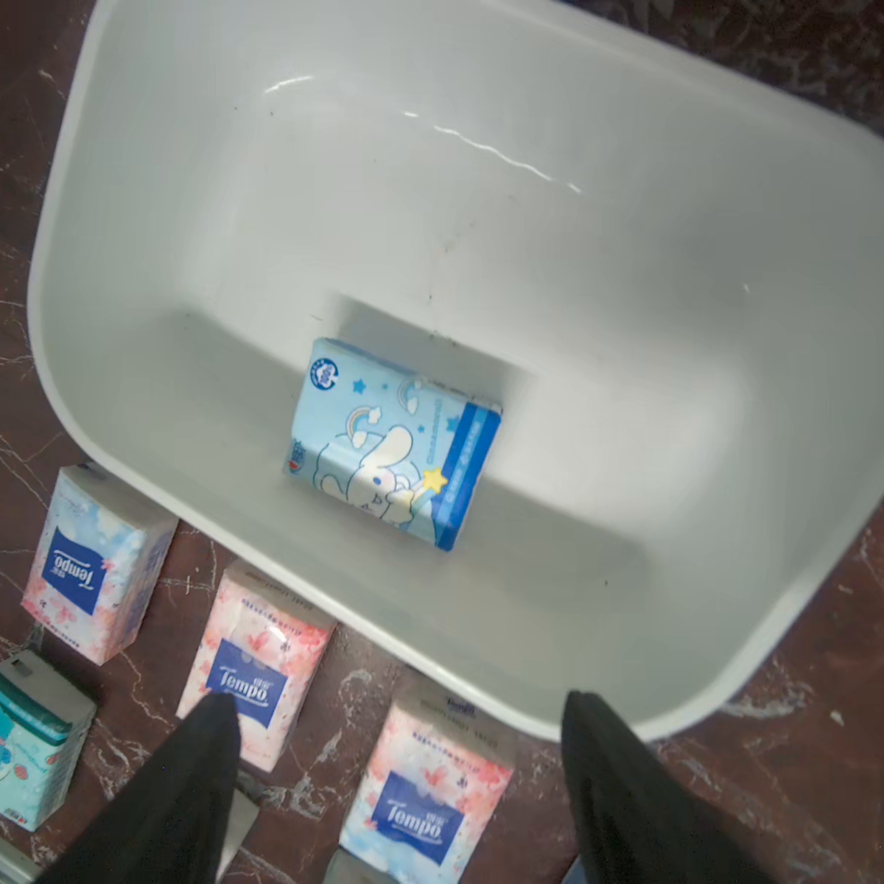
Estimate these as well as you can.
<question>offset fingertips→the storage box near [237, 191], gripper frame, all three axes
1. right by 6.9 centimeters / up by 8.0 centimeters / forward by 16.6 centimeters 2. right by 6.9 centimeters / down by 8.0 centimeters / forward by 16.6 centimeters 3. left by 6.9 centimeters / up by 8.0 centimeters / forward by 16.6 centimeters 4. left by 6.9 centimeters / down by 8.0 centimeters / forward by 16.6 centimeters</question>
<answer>3</answer>
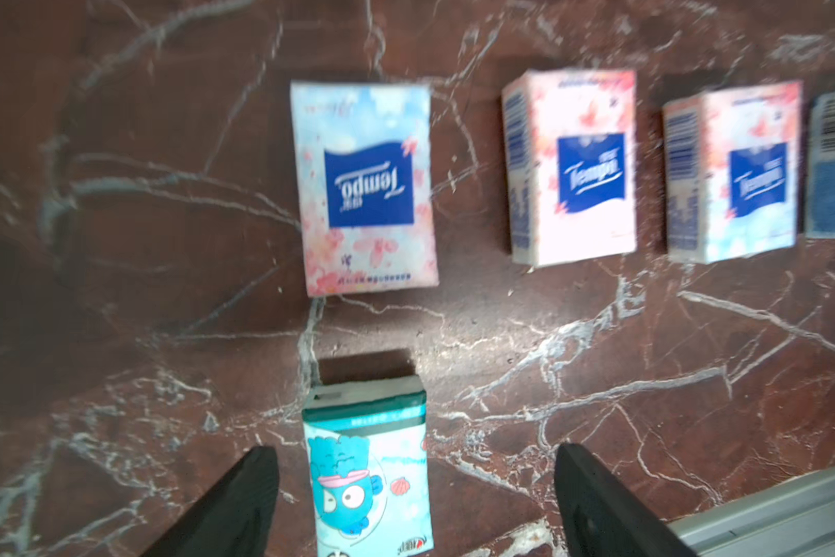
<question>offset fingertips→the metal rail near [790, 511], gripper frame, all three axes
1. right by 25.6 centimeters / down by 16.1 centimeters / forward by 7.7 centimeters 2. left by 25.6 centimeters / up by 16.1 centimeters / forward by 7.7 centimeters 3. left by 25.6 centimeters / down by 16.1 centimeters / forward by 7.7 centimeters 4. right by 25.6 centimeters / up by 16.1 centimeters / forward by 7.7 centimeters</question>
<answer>1</answer>
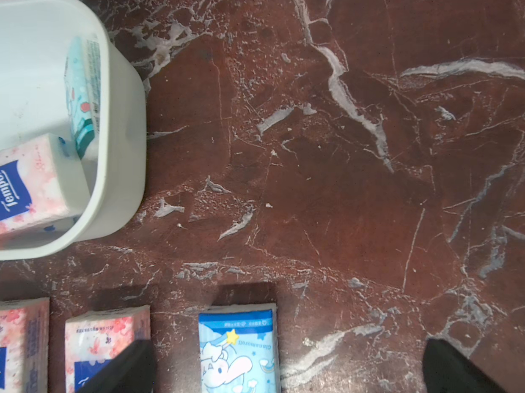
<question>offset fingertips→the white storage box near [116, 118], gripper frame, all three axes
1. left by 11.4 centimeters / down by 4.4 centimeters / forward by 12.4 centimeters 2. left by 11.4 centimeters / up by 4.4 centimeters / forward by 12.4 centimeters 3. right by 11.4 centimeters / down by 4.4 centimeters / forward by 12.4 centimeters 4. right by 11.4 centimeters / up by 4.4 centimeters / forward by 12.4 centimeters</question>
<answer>2</answer>
